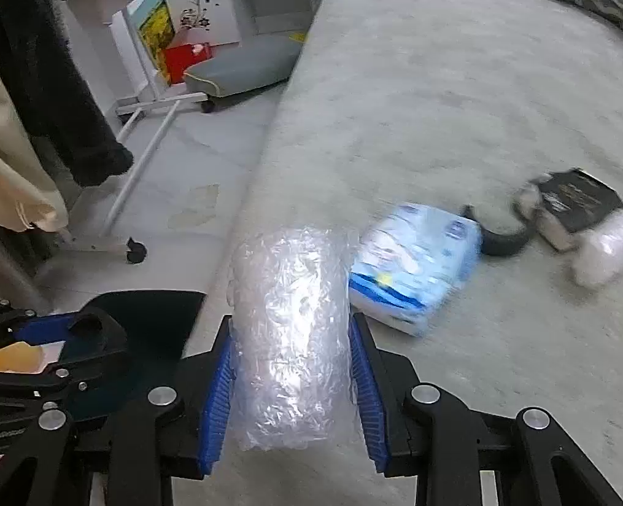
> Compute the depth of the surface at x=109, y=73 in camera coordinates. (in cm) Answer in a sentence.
I'd say 113.0 centimetres.
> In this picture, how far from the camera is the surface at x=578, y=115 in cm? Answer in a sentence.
I'd say 28.9 centimetres.
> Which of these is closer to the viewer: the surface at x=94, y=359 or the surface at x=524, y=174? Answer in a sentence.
The surface at x=94, y=359 sits closer.
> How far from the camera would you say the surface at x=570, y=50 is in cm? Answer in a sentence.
It's roughly 39.3 centimetres from the lens.
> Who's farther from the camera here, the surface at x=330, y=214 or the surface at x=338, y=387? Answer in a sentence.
The surface at x=330, y=214 is further away.
